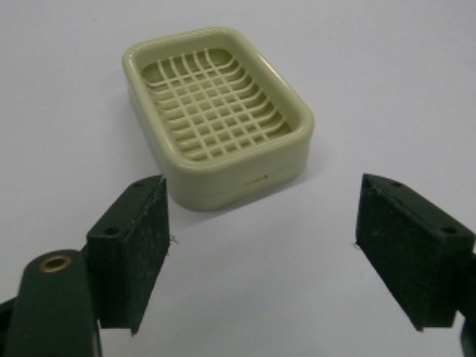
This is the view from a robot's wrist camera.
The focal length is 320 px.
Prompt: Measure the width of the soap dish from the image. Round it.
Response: about 9 cm

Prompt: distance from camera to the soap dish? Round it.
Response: about 20 cm

